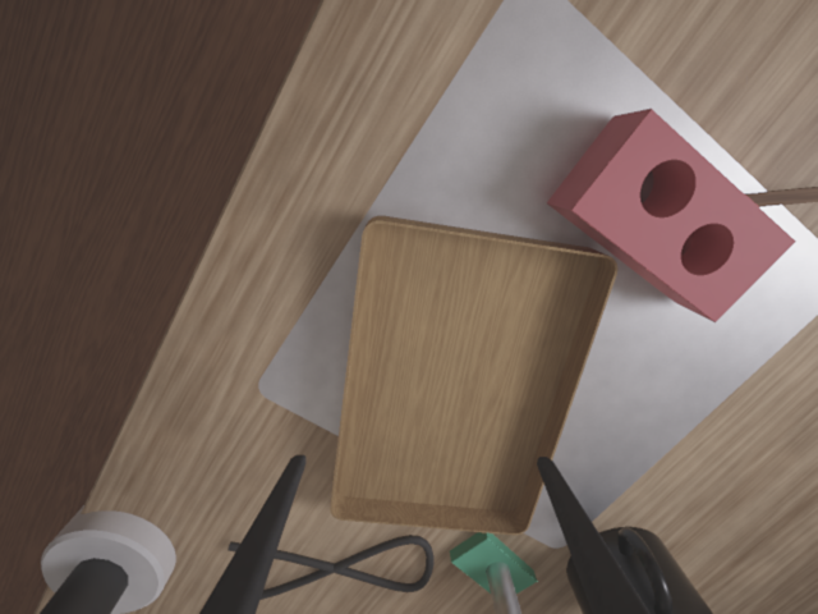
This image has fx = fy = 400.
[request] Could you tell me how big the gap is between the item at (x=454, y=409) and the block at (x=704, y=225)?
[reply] 0.4 centimetres.
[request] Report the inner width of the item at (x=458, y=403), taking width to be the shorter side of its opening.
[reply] 14.7 centimetres.
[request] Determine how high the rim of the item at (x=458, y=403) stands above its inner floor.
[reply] 2.1 centimetres.
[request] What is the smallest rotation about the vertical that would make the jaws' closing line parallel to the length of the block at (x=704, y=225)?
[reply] 34 degrees.
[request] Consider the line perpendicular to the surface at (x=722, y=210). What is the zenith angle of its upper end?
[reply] 0 degrees.
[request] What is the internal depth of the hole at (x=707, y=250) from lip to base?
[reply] 3.1 centimetres.
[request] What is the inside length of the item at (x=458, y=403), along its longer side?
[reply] 21.6 centimetres.
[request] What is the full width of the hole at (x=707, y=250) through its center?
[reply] 2.9 centimetres.
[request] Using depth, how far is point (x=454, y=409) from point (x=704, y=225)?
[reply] 19.3 centimetres.
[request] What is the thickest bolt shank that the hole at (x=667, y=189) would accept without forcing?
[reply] 2.9 centimetres.
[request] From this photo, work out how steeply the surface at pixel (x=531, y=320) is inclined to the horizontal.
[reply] 0 degrees.
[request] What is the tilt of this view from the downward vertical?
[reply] 20 degrees.
